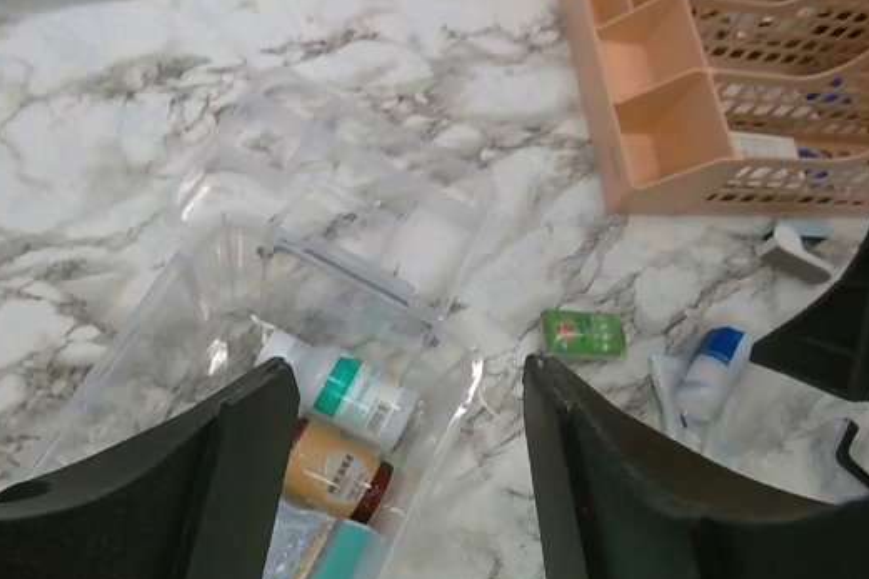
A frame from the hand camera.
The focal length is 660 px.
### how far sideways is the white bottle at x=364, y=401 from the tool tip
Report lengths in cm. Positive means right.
-3.7

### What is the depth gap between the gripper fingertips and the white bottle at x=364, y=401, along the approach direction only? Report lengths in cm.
11.9

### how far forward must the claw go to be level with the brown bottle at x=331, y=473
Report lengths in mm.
78

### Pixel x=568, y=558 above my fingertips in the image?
no

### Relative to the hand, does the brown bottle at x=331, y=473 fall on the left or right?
left

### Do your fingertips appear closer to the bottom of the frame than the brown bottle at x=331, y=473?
no

